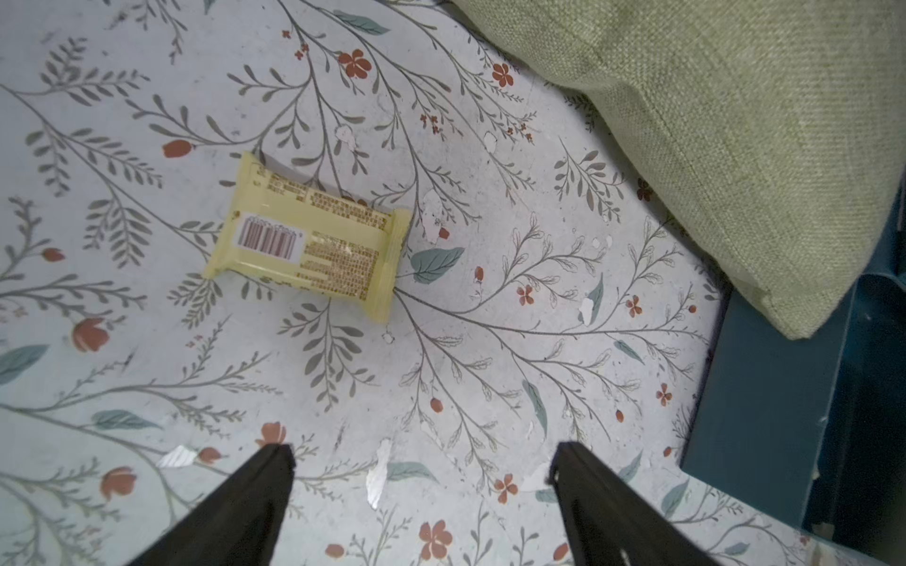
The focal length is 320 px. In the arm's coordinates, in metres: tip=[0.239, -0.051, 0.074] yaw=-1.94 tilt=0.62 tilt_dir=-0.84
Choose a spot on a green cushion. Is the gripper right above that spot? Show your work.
Green cushion: pixel (750, 99)
Spot straight below the gripper: (390, 398)
Error right in the picture ≈ 0.120 m
Error up in the picture ≈ 0.115 m
Picture right, in the arm's axes = (cos(yaw), sin(yaw)) = (cos(-1.94), sin(-1.94)) = (-0.361, -0.933)
Picture up, in the arm's axes = (-sin(yaw), cos(yaw)) = (0.933, -0.361)
Move = error right * picture right + error up * picture up = 0.120 * (-0.361, -0.933) + 0.115 * (0.933, -0.361) = (0.064, -0.153) m
Target = tip + move = (0.239, -0.051) + (0.064, -0.153) = (0.303, -0.204) m
Length of the move = sqrt(0.064^2 + (-0.153)^2) = 0.166 m
Lined up (within 0.02 m)? 0.166 >= 0.02, so no
